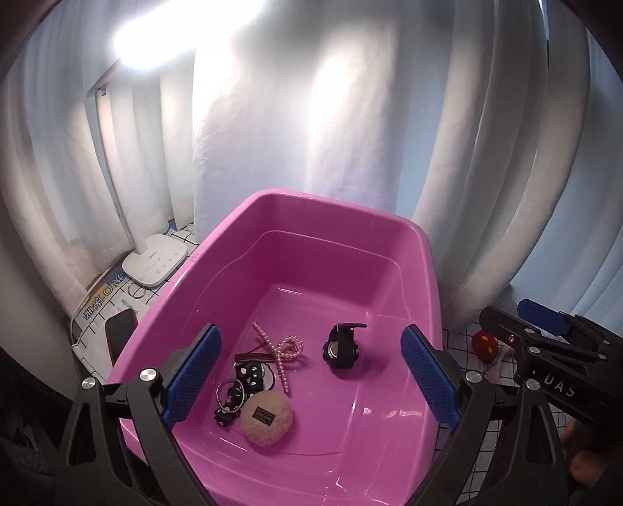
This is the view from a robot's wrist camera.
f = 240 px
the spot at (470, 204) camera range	11.1 inches
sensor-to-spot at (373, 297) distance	15.5 inches
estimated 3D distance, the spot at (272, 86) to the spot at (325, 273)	12.7 inches
